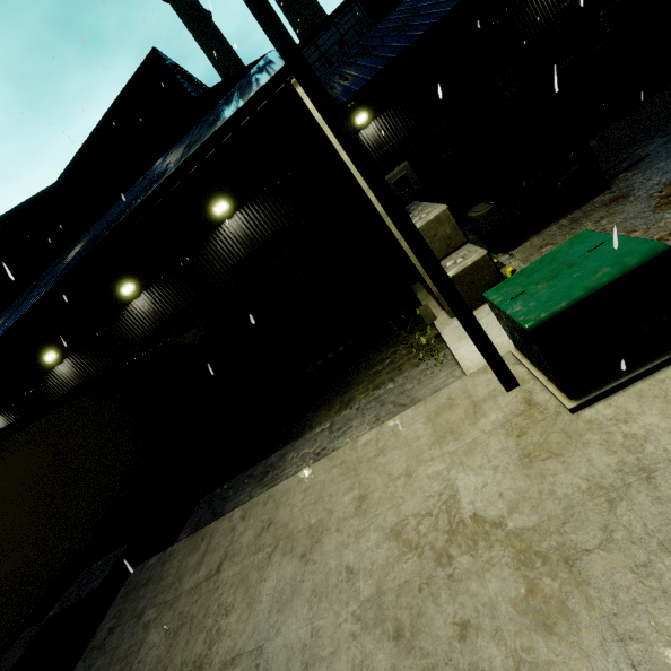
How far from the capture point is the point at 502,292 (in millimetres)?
4381

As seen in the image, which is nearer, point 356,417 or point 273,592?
point 273,592

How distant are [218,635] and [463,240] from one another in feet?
25.7

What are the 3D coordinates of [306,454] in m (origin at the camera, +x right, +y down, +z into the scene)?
(-0.62, 2.56, 7.82)

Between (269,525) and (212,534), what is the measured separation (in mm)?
1539

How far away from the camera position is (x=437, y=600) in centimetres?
315

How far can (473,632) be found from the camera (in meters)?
2.80

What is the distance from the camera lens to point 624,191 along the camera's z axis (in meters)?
7.22

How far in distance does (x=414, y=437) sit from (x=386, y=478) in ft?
2.23

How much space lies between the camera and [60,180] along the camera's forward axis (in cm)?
1272

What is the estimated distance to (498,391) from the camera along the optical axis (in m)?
4.71

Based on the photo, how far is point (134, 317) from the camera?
47.8 ft

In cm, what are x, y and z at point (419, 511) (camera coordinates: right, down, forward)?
(92, 191, 400)

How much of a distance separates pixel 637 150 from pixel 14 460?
48.0ft

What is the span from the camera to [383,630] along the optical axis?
10.6 feet

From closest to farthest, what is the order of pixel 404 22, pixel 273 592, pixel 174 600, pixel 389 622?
1. pixel 389 622
2. pixel 273 592
3. pixel 174 600
4. pixel 404 22

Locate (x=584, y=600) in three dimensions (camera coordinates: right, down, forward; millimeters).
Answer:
(1706, 1814, 2545)

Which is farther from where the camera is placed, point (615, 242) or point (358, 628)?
point (358, 628)

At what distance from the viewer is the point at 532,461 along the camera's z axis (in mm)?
3620

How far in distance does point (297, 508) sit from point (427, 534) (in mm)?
2342

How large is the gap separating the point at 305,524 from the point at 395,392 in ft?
11.0

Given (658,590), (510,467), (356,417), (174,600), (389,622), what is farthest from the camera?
(356,417)

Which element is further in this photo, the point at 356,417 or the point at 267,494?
the point at 356,417
